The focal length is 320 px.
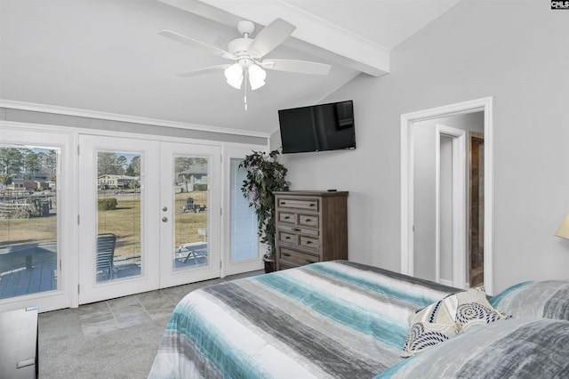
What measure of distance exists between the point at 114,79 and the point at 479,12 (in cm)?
324

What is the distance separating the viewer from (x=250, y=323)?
1429 mm

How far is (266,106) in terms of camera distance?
4.12m

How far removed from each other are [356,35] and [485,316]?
2498 millimetres

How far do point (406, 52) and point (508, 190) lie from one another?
1561 millimetres

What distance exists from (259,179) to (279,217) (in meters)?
0.65

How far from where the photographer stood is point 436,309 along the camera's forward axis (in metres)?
1.29

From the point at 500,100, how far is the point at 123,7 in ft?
9.33

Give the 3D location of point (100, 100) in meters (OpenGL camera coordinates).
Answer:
(-1.93, 0.93, -3.38)

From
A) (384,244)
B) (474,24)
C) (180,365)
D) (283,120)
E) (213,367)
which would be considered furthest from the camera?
(283,120)

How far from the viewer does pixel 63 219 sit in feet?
11.3

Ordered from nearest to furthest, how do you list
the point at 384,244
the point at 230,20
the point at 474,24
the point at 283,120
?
1. the point at 230,20
2. the point at 474,24
3. the point at 384,244
4. the point at 283,120

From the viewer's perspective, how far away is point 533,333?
847 millimetres

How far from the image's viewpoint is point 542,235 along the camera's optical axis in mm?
2303

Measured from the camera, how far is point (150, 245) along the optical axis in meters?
4.00

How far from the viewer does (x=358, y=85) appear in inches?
141

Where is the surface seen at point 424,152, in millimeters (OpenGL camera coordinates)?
(1601, 422, -3688)

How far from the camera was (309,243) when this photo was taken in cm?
357

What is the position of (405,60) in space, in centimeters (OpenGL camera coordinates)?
(117, 125, -311)

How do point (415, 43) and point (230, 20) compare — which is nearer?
point (230, 20)

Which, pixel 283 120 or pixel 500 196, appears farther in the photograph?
pixel 283 120

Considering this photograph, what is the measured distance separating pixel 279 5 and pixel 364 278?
6.50 ft

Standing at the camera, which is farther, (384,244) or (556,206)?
(384,244)
